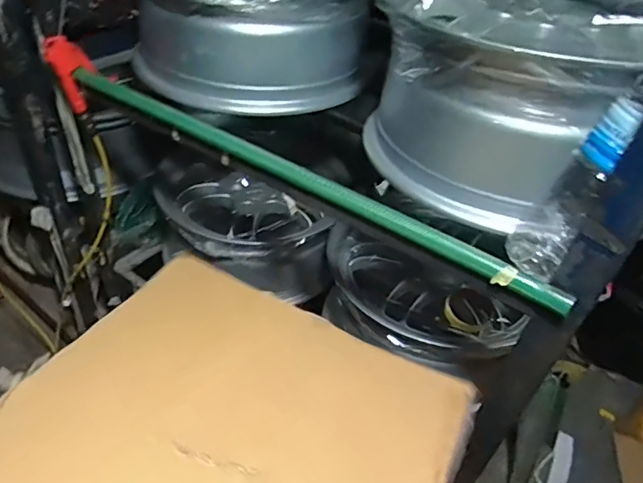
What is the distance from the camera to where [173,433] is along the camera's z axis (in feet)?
1.70

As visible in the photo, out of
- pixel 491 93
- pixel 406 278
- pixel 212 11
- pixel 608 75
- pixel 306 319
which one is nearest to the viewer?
pixel 608 75

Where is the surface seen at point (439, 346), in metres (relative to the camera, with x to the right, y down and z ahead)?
(0.204, 0.181, 0.870)

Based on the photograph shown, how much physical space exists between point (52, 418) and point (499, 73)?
22.63 inches

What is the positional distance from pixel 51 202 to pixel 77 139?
299mm

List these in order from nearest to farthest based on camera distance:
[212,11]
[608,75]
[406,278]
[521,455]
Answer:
1. [608,75]
2. [212,11]
3. [406,278]
4. [521,455]

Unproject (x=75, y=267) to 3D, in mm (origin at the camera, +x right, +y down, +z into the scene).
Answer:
(-652, 68, 1313)

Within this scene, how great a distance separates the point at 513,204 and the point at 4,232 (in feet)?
5.90

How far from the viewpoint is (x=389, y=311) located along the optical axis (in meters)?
0.94

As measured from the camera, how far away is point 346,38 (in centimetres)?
84.5

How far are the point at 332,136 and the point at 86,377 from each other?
940 mm

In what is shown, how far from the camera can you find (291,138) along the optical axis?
1.38 m

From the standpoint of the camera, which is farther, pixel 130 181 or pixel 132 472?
pixel 130 181

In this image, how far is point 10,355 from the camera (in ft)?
6.14

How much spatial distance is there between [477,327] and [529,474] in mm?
1016

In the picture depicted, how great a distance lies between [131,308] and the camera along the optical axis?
57.7 centimetres

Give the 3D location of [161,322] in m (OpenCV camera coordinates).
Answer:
(-0.185, 0.093, 0.575)

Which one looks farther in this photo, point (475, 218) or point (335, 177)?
point (335, 177)

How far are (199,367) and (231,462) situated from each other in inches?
4.23

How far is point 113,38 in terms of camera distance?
2.08 m

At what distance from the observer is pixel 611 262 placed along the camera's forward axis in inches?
19.14

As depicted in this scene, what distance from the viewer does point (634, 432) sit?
1.93 m

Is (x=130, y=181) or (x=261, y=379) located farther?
(x=130, y=181)
